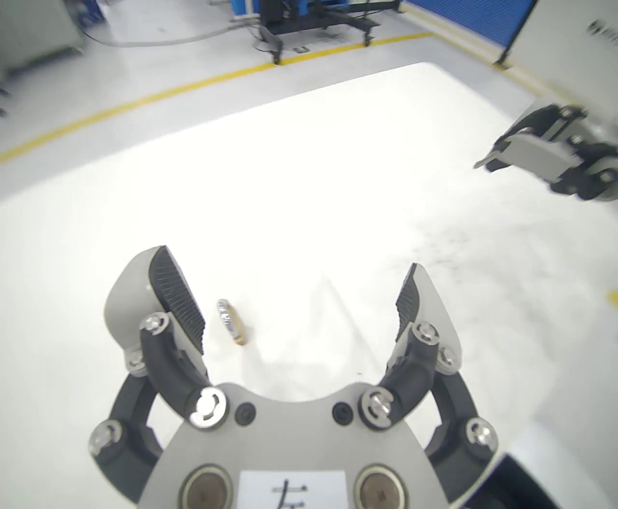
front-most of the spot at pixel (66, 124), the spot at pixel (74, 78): The spot at pixel (66, 124)
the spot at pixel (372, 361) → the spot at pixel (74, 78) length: 2860 mm
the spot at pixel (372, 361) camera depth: 246 mm
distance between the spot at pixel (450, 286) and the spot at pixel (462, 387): 248 mm
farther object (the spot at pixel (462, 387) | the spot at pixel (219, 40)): The spot at pixel (219, 40)
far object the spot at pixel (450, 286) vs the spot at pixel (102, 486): The spot at pixel (450, 286)
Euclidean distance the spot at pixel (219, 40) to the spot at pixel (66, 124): 1527 mm
